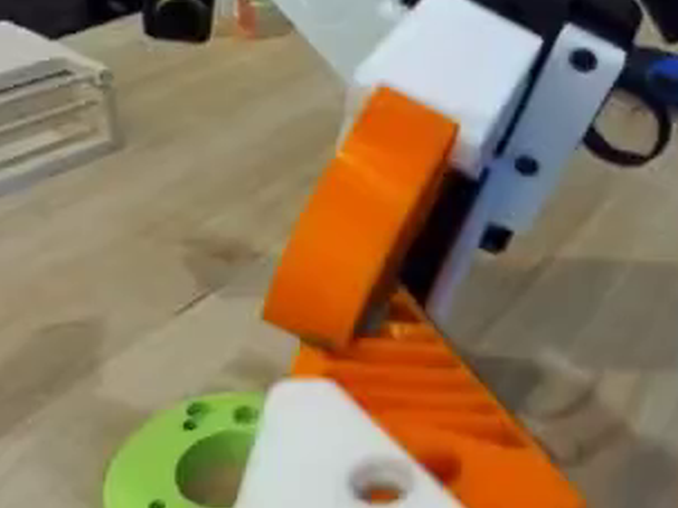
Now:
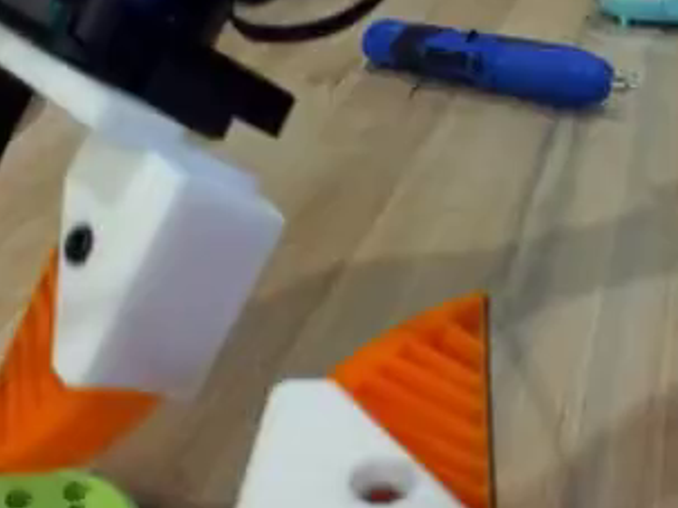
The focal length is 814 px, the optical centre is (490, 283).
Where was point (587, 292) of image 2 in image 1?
out of view
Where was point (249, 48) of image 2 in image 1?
hidden
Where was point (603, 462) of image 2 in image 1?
out of view
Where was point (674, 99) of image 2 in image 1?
out of view
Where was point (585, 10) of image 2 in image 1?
out of view
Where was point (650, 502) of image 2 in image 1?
out of view
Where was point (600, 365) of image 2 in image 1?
out of view
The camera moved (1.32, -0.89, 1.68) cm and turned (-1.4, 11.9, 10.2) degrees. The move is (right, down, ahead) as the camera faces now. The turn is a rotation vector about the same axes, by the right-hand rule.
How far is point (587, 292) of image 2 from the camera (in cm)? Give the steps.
Match in image 1: out of view, so can't triangulate
Depth by eye ~ 46.5 cm
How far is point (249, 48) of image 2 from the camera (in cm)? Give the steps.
Match in image 1: hidden, so can't triangulate
Depth by eye ~ 69.1 cm
